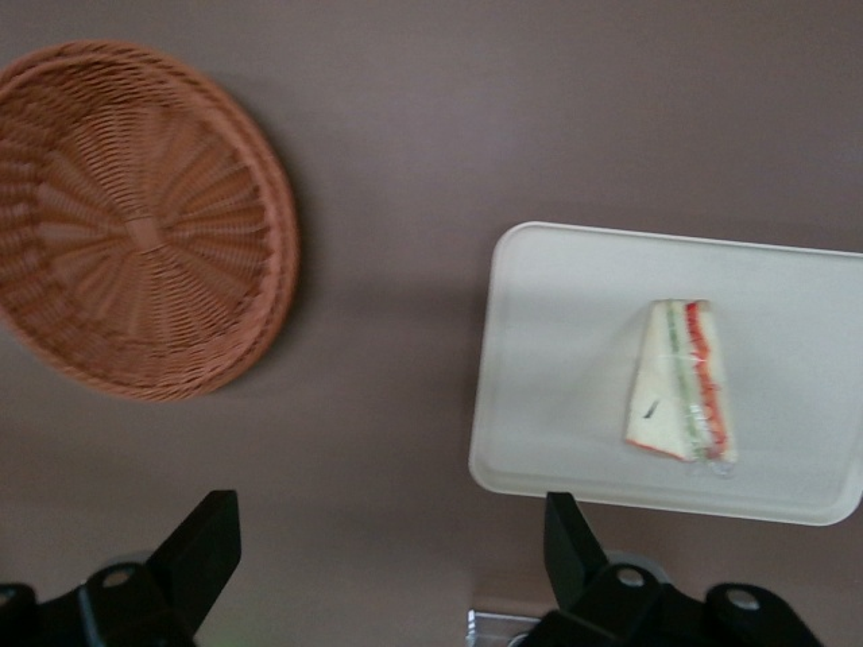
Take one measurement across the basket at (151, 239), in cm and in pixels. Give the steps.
Actual span ≈ 28.4 cm
Edges: (149, 50), (149, 399)
Apparent span = 399 − 50 = 349 px
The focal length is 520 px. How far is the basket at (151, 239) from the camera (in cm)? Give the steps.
Depth = focal length × actual span ÷ apparent span = 520 × 28.4 ÷ 349 = 42.3 cm
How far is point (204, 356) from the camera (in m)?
0.479
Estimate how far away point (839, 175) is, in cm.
43.4
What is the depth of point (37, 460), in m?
0.554
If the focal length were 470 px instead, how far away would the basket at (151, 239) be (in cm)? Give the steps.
Depth = focal length × actual span ÷ apparent span = 470 × 28.4 ÷ 349 = 38.2 cm
